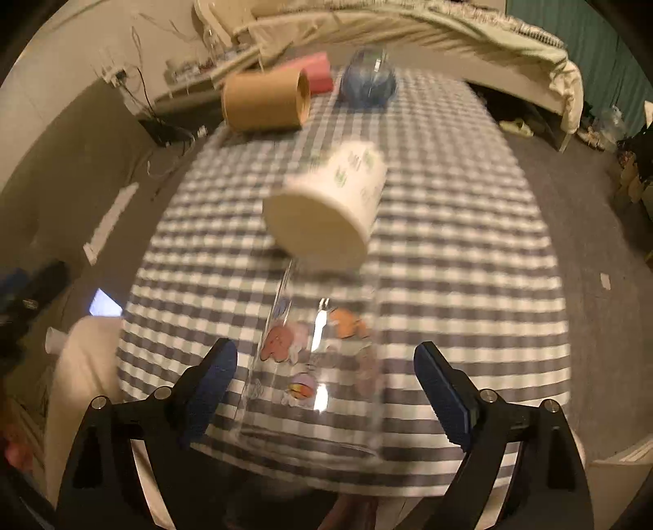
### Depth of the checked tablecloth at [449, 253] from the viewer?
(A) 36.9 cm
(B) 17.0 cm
B

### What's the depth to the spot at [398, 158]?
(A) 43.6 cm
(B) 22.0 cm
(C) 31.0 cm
B

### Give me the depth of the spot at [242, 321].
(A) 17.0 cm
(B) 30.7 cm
A

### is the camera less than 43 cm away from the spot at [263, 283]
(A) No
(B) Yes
B

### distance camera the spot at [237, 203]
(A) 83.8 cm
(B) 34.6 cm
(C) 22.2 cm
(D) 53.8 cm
C

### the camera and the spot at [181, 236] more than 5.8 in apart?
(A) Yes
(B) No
A

